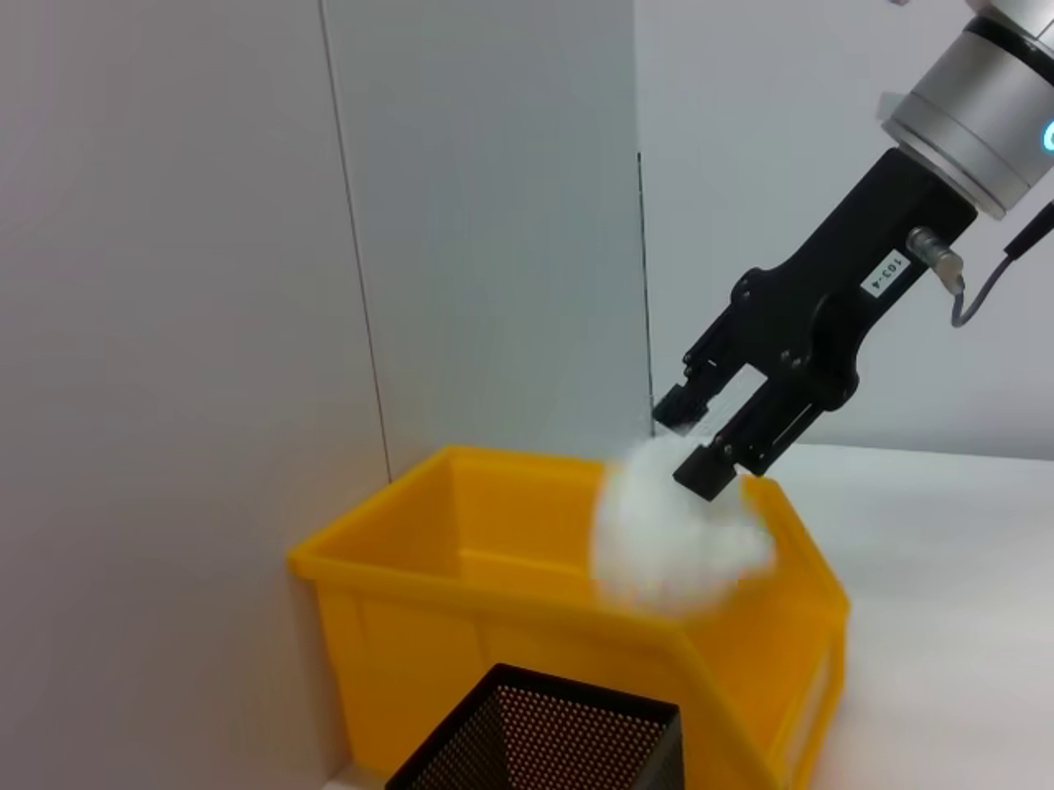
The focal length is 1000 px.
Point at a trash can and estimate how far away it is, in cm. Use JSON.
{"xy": [480, 568], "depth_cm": 55.6}
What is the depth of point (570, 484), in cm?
52.0
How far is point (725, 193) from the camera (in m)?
0.810
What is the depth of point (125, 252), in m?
0.358
